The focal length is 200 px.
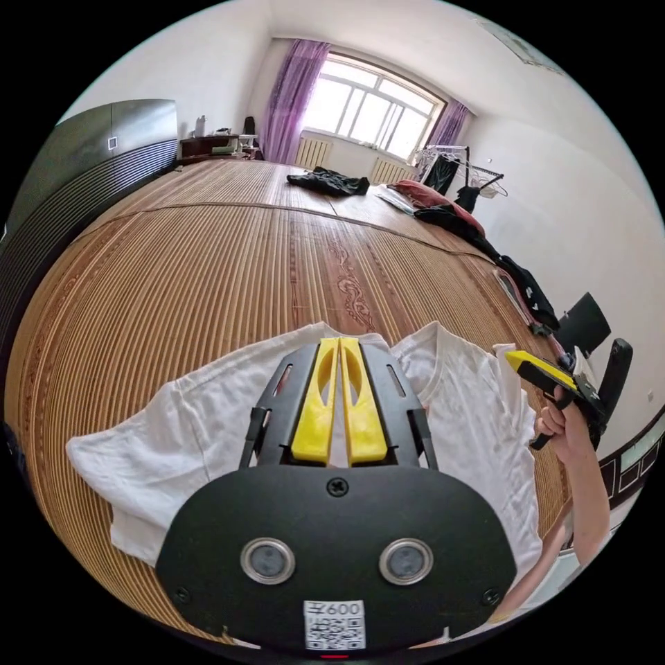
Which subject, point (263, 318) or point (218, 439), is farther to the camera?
point (263, 318)

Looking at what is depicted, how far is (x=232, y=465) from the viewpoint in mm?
186

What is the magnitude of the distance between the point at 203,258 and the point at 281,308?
23.2 centimetres

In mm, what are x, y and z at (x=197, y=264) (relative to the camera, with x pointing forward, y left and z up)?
(335, 292, 158)

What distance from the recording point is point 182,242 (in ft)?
1.175

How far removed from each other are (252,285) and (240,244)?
15.3 cm

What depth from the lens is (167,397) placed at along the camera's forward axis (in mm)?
197

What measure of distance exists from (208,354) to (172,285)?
0.184 meters

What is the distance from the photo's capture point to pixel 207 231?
40.7cm

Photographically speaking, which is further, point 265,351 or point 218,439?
point 265,351

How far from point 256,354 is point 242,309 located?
3.55 inches

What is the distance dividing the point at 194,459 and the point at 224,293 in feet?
0.895

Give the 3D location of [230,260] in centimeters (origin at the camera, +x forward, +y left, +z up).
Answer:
(36.9, 23.0, 17.3)

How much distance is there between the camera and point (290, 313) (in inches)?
13.19

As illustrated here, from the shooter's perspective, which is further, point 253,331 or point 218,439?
point 253,331

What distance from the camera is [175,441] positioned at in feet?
0.572

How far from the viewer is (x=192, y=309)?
0.922ft

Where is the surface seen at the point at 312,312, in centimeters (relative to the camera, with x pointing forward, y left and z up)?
(35.0, 4.3, 5.1)

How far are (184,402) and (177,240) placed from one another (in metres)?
0.421

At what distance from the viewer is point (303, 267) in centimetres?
41.5

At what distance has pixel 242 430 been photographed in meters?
0.213
